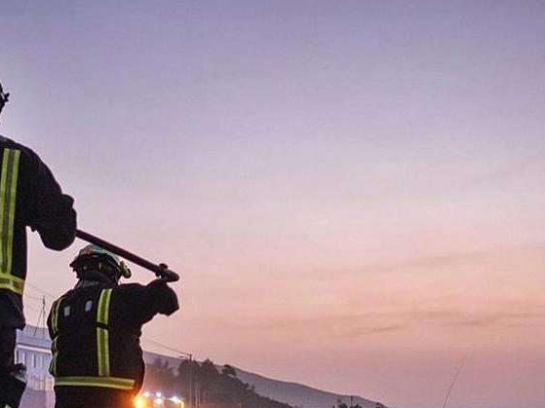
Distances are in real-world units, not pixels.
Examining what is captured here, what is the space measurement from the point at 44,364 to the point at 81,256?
212 feet

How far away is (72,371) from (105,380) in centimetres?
28

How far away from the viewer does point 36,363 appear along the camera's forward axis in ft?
219

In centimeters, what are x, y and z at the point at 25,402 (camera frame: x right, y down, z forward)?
(-1898, 1531, 6349)

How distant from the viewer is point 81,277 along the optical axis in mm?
6862

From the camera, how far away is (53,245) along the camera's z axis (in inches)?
184

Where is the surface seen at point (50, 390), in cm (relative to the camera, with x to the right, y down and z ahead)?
(-1649, 1388, 6133)

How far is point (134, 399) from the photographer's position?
653cm

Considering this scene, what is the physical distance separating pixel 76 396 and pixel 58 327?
60cm

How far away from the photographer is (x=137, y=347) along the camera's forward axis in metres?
6.56

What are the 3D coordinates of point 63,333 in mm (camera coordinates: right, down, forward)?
(-1653, 1026, 6553)

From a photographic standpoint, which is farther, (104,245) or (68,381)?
(68,381)

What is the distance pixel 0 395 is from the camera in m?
4.23

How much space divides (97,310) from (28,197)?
2049 millimetres

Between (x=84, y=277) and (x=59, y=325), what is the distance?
45cm

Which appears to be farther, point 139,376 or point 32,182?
point 139,376

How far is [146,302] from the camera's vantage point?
618 centimetres

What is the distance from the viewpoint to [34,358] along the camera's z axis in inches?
2619

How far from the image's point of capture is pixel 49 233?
458 centimetres

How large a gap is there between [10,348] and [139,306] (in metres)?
1.93
